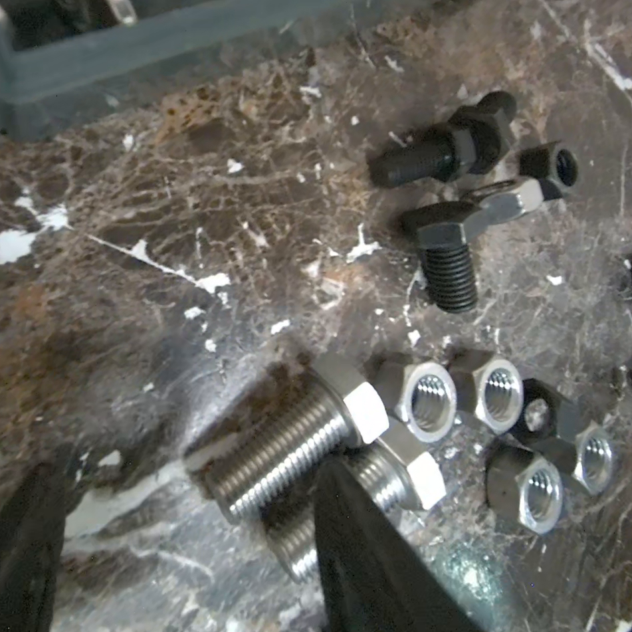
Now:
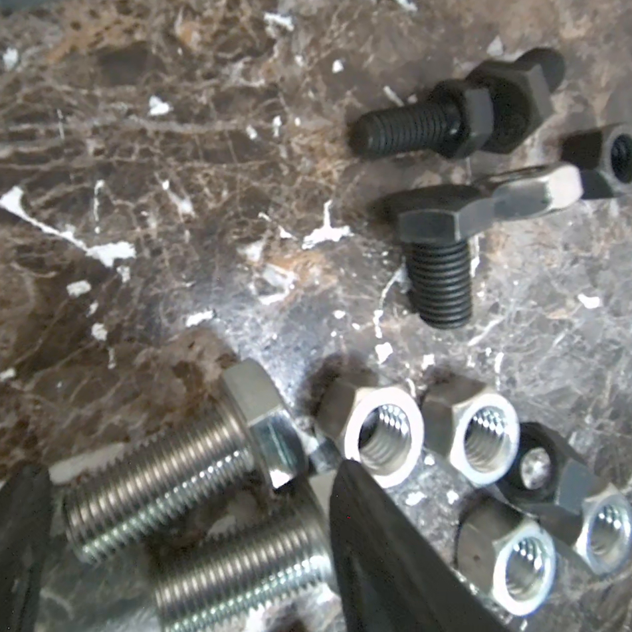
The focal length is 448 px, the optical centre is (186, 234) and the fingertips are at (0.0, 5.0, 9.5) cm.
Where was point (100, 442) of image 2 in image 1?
[220, 434]
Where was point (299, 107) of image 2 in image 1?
[332, 155]
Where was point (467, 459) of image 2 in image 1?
[489, 412]
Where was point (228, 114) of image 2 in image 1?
[283, 166]
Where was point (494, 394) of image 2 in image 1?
[501, 359]
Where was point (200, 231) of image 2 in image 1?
[273, 258]
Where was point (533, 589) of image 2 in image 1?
[549, 512]
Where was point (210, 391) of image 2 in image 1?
[294, 383]
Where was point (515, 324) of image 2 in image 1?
[504, 304]
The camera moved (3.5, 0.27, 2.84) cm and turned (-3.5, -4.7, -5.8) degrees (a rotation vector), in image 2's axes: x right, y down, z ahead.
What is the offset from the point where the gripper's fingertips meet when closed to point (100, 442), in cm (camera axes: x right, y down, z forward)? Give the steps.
In image 1: (220, 434)
Lens distortion: small
With the camera's turn undone = (220, 434) rotated by (3.5, 4.7, 5.8) degrees = (237, 408)
Shift in x = 237 - 100 = 137 px
Pixels from centre = 237 - 186 = 51 px
Depth = (focal length * move right - pixels from centre * move ahead) / shift = (448 * 3.5 - 51 * 2.84) / 137 = (1568 - 144.84) / 137 = 1423.16 / 137 = 10.4 cm
Right of the camera ≈ -2.0 cm
Down from the camera ≈ 4.5 cm
Offset = (right, down, depth) - fingertips = (-2.0, 4.5, 10.4) - (0.0, 5.0, 9.5) = (-2.0, -0.5, 0.9) cm
Between the fingers? maybe
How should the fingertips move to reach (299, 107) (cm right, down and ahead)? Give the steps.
In image 1: (332, 155)
Lens distortion: small
With the camera's turn undone = (332, 155) rotated by (3.5, 4.7, 5.8) degrees = (385, 141)
Shift in x = 385 - 299 = 86 px
Pixels from centre = 385 - 186 = 199 px
Depth = (focal length * move right - pixels from centre * move ahead) / shift = (448 * 3.5 - 199 * 2.84) / 86 = (1568 - 565.16) / 86 = 1002.84 / 86 = 11.7 cm
Right of the camera ≈ 2.9 cm
Down from the camera ≈ -3.1 cm
Offset = (right, down, depth) - fingertips = (2.9, -3.1, 11.7) - (0.0, 5.0, 9.5) = (2.9, -8.1, 2.2) cm
Between the fingers? no
